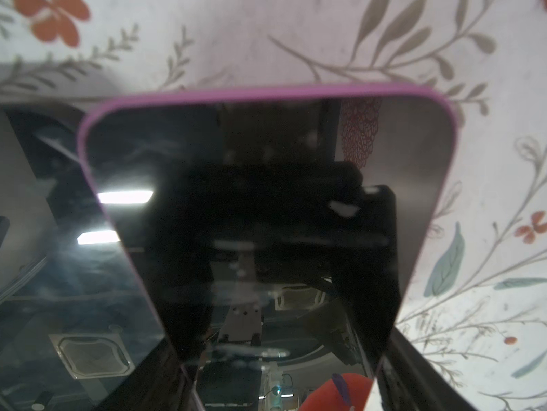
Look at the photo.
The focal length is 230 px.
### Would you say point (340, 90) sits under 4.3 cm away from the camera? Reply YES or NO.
NO.

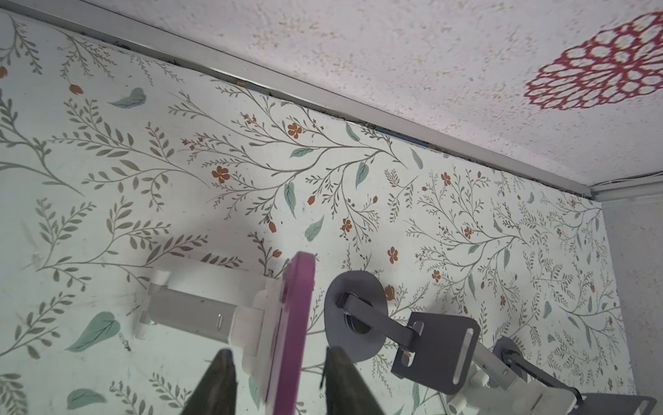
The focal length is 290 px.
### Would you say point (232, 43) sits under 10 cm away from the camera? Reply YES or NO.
NO.

